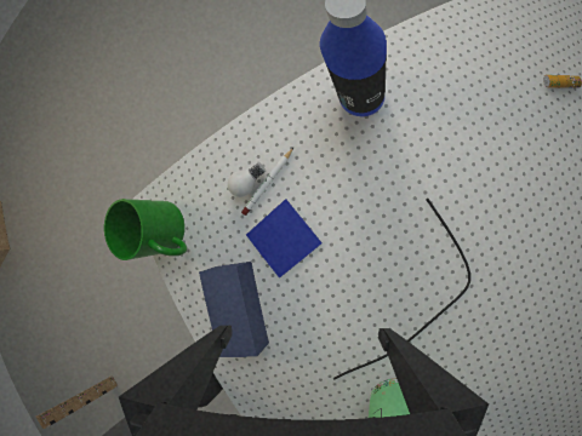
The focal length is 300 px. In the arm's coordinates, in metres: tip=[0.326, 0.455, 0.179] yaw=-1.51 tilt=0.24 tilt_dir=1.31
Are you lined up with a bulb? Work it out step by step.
Bulb: at (245, 181)
Where the gripper would land: (348, 261)
Gap right in the picture ≈ -0.128 m
Gap up in the picture ≈ 0.098 m
Picture right, in the arm's axes = (cos(yaw), sin(yaw)) = (cos(-1.51), sin(-1.51)) = (0.061, -0.998)
Picture up, in the arm's axes = (-sin(yaw), cos(yaw)) = (0.998, 0.061)
Move = gap right × picture right + gap up × picture up = -0.128 × (0.061, -0.998) + 0.098 × (0.998, 0.061) = (0.090, 0.134) m
New position = tip + move = (0.326, 0.455) + (0.090, 0.134) = (0.416, 0.589) m
Length of the move = √(0.090² + 0.134²) = 0.161 m
Lined up (within 0.02 m)? 0.161 ≥ 0.02, so no
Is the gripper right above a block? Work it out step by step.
Block: at (235, 308)
Where the gripper would land: (348, 261)
Gap right in the picture ≈ -0.133 m
Gap up in the picture ≈ -0.061 m
Picture right, in the arm's axes = (cos(yaw), sin(yaw)) = (cos(-1.51), sin(-1.51)) = (0.061, -0.998)
Picture up, in the arm's axes = (-sin(yaw), cos(yaw)) = (0.998, 0.061)
Move = gap right × picture right + gap up × picture up = -0.133 × (0.061, -0.998) + (-0.061) × (0.998, 0.061) = (-0.069, 0.129) m
New position = tip + move = (0.326, 0.455) + (-0.069, 0.129) = (0.257, 0.584) m
Length of the move = √((-0.069)² + 0.129²) = 0.146 m
Lined up (within 0.02 m)? 0.146 ≥ 0.02, so no
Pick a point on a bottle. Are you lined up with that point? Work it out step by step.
Bottle: at (354, 56)
Where the gripper would land: (348, 261)
Gap right in the picture ≈ 0.017 m
Gap up in the picture ≈ 0.190 m
Picture right, in the arm's axes = (cos(yaw), sin(yaw)) = (cos(-1.51), sin(-1.51)) = (0.061, -0.998)
Picture up, in the arm's axes = (-sin(yaw), cos(yaw)) = (0.998, 0.061)
Move = gap right × picture right + gap up × picture up = 0.017 × (0.061, -0.998) + 0.190 × (0.998, 0.061) = (0.191, -0.005) m
New position = tip + move = (0.326, 0.455) + (0.191, -0.005) = (0.517, 0.450) m
Length of the move = √(0.191² + (-0.005)²) = 0.191 m
Lined up (within 0.02 m)? 0.191 ≥ 0.02, so no
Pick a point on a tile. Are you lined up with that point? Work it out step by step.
Tile: at (283, 239)
Where the gripper would land: (348, 261)
Gap right in the picture ≈ -0.085 m
Gap up in the picture ≈ 0.025 m
Picture right, in the arm's axes = (cos(yaw), sin(yaw)) = (cos(-1.51), sin(-1.51)) = (0.061, -0.998)
Picture up, in the arm's axes = (-sin(yaw), cos(yaw)) = (0.998, 0.061)
Move = gap right × picture right + gap up × picture up = -0.085 × (0.061, -0.998) + 0.025 × (0.998, 0.061) = (0.020, 0.086) m
New position = tip + move = (0.326, 0.455) + (0.020, 0.086) = (0.346, 0.541) m
Length of the move = √(0.020² + 0.086²) = 0.088 m
Lined up (within 0.02 m)? 0.088 ≥ 0.02, so no
